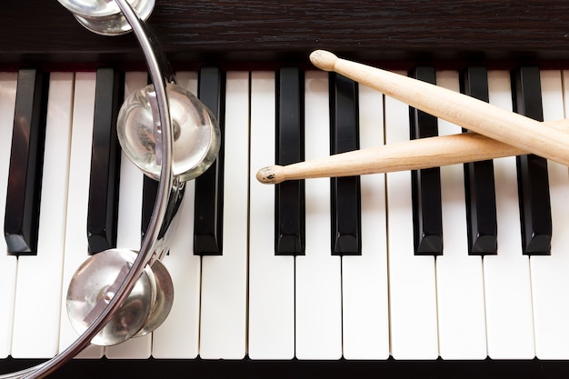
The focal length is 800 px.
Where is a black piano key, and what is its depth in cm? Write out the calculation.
Location: (425, 181)
Endpoints: (422, 66), (429, 254)
Apparent size = sqrt((429 - 422)^2 + (254 - 66)^2) = 188 px
Actual size ≈ 9.4 cm
Distance from the camera = focal length * actual size / apparent size = 800 * 9.4 / 188 = 40.0 cm
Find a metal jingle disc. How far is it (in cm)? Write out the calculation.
Location: (184, 133)
Endpoints: (118, 117), (218, 148)
Apparent size = sqrt((218 - 118)^2 + (148 - 117)^2) = 105 px
Actual size ≈ 5.0 cm
Distance from the camera = focal length * actual size / apparent size = 800 * 5.0 / 105 = 38.1 cm
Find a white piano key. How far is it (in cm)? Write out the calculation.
Location: (263, 241)
Endpoints: (260, 74), (271, 358)
Apparent size = sqrt((271 - 260)^2 + (358 - 74)^2) = 284 px
Actual size ≈ 14.3 cm
Distance from the camera = focal length * actual size / apparent size = 800 * 14.3 / 284 = 40.3 cm
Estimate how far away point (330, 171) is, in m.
0.394
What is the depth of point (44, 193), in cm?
41.5
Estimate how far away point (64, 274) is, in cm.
40.9
